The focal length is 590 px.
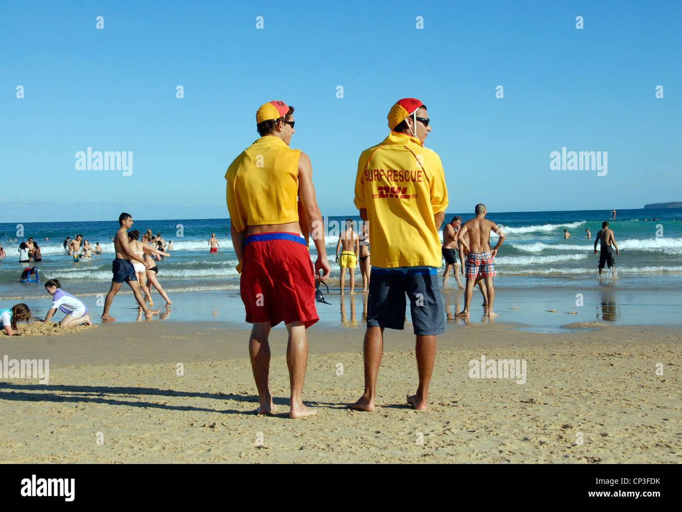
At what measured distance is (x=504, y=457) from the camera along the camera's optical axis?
3.10 meters

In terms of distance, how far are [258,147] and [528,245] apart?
35.3m

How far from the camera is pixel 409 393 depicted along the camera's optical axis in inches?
183

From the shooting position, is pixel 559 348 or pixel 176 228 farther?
pixel 176 228

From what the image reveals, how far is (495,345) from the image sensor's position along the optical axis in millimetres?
7056

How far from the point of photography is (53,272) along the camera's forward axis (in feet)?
71.9

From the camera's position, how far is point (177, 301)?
43.6 feet

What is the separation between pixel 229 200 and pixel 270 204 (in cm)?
34

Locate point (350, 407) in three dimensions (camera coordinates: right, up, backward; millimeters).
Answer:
(65, -1058, -4149)

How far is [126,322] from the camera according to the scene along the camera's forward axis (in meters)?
9.81

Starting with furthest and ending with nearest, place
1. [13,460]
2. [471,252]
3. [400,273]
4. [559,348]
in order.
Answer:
[471,252], [559,348], [400,273], [13,460]

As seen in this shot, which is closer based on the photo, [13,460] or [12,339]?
[13,460]

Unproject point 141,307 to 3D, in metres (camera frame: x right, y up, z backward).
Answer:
(-3.44, -0.89, -10.24)

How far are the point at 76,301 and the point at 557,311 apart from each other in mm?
7950

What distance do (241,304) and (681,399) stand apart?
9.32 meters

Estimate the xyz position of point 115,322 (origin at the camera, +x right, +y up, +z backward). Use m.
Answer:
(-3.71, -1.10, -9.73)

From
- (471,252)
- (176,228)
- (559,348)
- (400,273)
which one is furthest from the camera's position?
(176,228)

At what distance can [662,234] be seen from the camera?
40.5m

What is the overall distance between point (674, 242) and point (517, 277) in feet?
70.8

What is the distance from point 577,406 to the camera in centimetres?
412

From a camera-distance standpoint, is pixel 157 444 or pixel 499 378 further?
pixel 499 378

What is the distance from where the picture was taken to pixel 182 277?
20433mm
